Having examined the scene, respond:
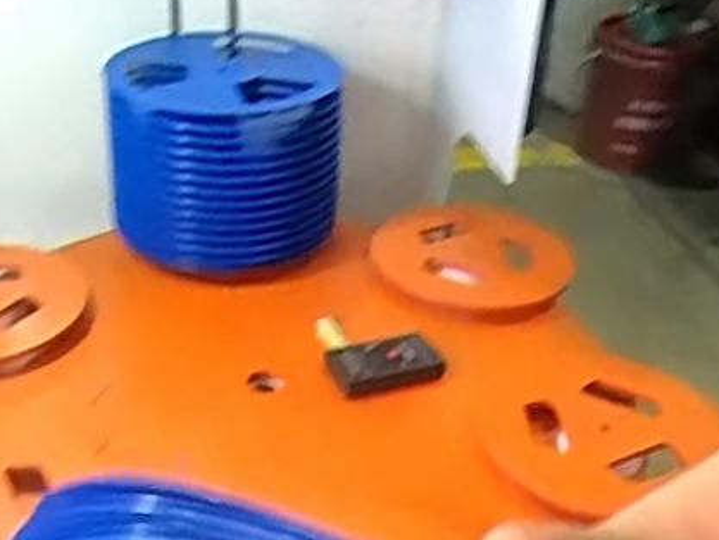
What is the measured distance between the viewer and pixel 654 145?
2.85 m

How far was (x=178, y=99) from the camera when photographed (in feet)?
4.30

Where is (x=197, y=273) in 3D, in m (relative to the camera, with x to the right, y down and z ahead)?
(-0.216, 0.004, 1.363)

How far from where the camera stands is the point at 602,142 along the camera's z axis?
2837 mm

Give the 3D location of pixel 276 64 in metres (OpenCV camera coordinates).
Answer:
(-0.116, -0.286, 1.438)

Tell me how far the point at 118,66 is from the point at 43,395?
466 mm

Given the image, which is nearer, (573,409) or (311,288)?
(573,409)

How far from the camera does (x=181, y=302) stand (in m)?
1.34

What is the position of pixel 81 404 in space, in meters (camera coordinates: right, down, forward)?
(-0.329, 0.160, 1.200)

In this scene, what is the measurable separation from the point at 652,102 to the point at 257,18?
1.66 m

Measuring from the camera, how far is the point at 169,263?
4.397 ft

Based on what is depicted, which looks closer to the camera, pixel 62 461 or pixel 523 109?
pixel 62 461

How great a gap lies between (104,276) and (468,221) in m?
0.54

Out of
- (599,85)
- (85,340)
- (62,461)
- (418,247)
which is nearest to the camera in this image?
(62,461)

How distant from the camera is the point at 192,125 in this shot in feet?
4.22

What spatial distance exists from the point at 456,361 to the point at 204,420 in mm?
312

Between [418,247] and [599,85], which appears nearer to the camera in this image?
[418,247]

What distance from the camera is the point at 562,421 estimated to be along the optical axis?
115.4cm

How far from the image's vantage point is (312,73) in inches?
55.79

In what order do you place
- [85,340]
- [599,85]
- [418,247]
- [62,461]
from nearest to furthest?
[62,461], [85,340], [418,247], [599,85]

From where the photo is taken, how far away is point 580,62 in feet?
9.31

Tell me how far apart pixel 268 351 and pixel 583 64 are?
1843 mm

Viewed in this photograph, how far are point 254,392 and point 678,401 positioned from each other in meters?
0.48
